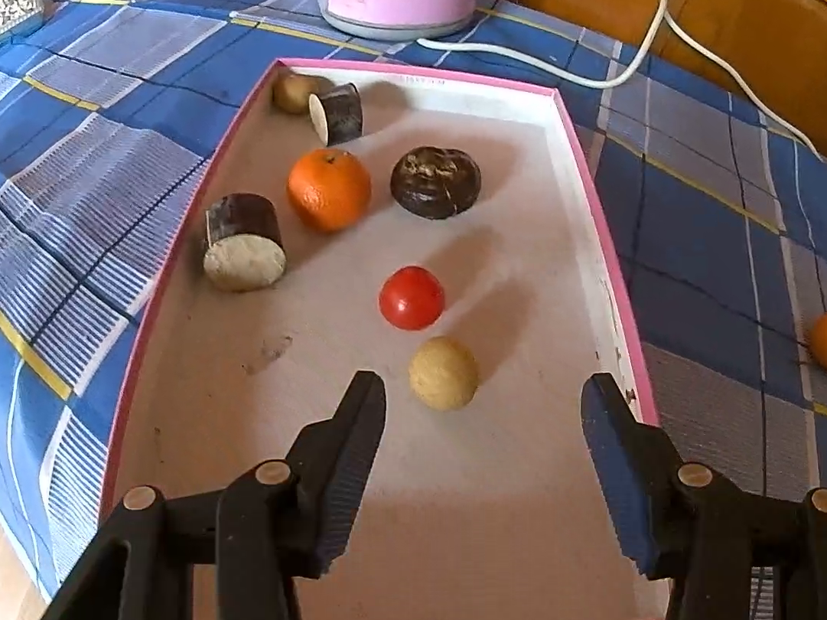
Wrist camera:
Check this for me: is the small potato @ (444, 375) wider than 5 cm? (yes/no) no
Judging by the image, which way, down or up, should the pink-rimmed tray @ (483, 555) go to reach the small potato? up
